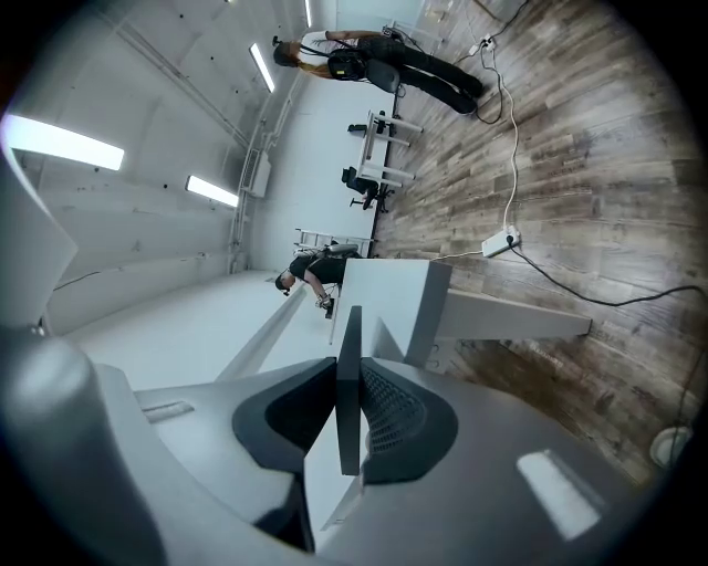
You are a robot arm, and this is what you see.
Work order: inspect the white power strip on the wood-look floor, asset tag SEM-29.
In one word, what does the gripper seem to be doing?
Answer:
Grasping
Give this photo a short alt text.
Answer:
Sideways fisheye view of a gripper in a white workroom
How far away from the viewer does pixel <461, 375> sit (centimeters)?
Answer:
~82 cm
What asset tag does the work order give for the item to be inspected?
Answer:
SEM-29
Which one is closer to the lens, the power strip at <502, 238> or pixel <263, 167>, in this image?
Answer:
the power strip at <502, 238>
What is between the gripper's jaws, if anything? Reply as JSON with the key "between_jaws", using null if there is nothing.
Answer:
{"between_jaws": "thin dark strip"}
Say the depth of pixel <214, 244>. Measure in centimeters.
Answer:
~269 cm
